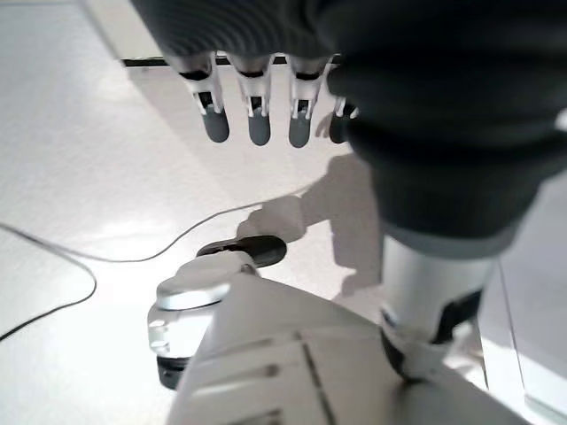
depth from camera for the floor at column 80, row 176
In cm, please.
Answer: 67.9 cm.
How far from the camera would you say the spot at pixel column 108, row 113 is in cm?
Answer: 68.5 cm.
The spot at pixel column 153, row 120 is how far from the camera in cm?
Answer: 69.2 cm.
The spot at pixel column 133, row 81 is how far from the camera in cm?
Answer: 68.9 cm.
